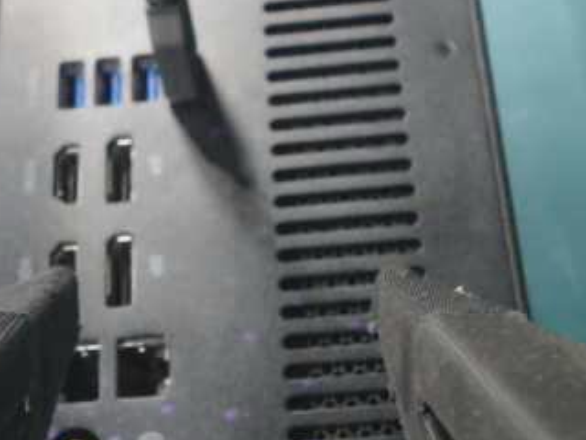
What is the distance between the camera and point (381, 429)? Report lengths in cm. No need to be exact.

22 cm

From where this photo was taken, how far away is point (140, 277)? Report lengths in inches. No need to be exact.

9 in

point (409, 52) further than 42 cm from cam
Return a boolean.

false

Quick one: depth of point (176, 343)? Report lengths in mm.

231 mm

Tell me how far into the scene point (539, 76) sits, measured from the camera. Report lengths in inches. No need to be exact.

18 in

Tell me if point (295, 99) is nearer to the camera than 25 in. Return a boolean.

true

